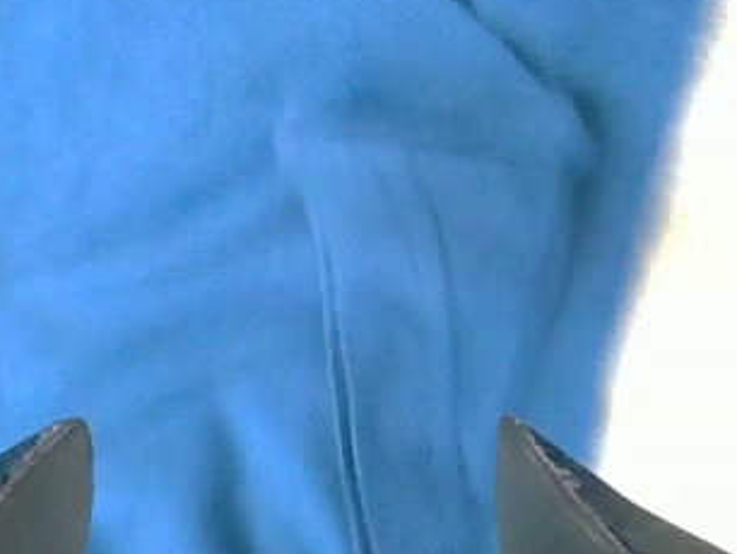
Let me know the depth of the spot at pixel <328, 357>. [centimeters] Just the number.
22.7

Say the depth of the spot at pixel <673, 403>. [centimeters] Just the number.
21.1

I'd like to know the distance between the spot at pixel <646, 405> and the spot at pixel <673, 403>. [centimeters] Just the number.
0.6

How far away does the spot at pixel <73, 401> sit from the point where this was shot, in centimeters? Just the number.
24.6

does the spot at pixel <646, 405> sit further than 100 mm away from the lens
yes

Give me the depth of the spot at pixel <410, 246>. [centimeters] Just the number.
21.6

